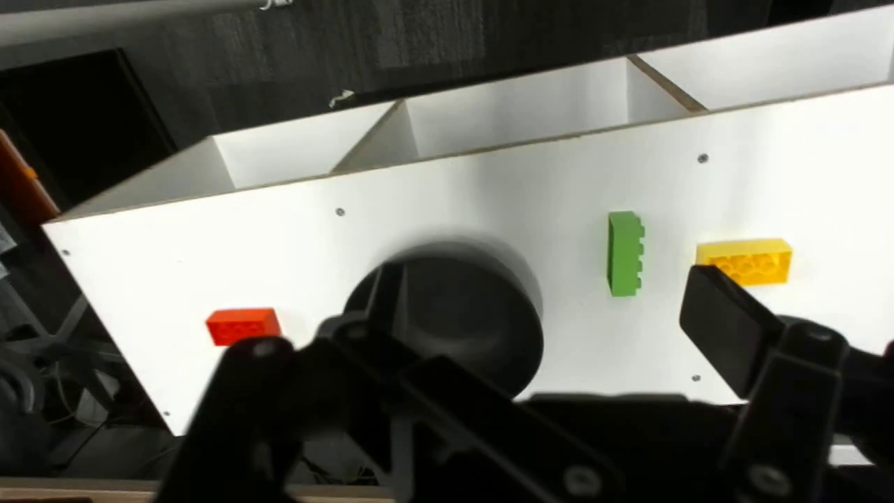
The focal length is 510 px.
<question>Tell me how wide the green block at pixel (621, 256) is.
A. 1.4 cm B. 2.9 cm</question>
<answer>B</answer>
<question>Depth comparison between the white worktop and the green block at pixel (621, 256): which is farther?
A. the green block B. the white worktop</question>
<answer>B</answer>
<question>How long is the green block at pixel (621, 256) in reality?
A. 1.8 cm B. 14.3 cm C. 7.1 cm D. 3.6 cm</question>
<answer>C</answer>
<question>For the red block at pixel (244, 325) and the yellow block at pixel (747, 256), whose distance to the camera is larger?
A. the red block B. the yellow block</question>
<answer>A</answer>
